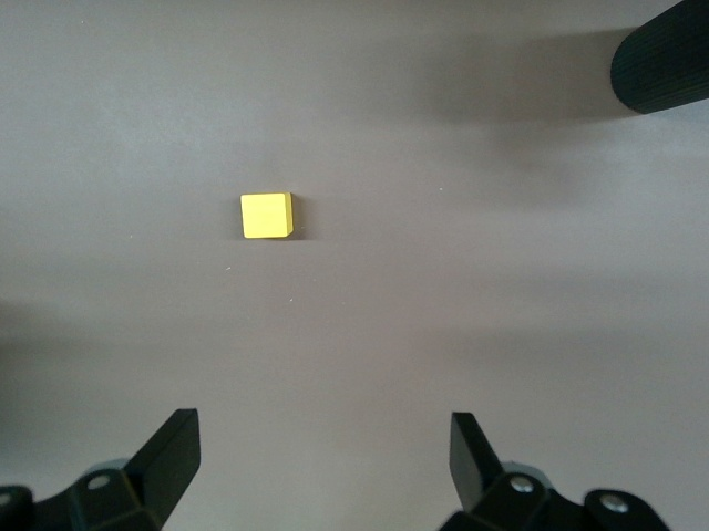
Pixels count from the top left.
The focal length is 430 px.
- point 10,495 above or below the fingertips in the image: Below
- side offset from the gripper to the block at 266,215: Left 8.8 centimeters
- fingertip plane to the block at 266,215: 33.0 centimeters
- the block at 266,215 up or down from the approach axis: Up
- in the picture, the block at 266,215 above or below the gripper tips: Above
